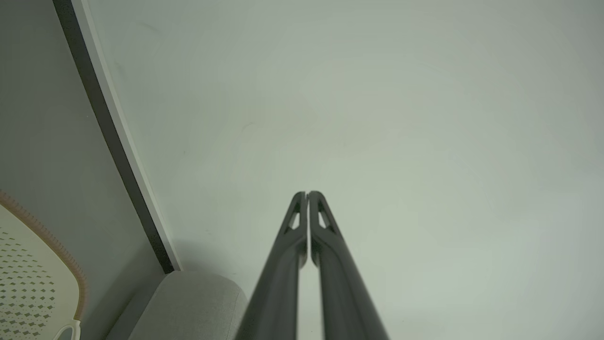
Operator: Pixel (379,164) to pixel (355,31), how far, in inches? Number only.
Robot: 12.6
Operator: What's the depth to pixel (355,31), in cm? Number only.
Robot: 46.8
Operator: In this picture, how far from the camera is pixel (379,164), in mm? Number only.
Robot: 619
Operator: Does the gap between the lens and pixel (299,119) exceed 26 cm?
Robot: Yes
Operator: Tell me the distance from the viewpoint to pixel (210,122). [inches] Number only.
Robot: 22.1
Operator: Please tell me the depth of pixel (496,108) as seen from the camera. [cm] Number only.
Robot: 53.8
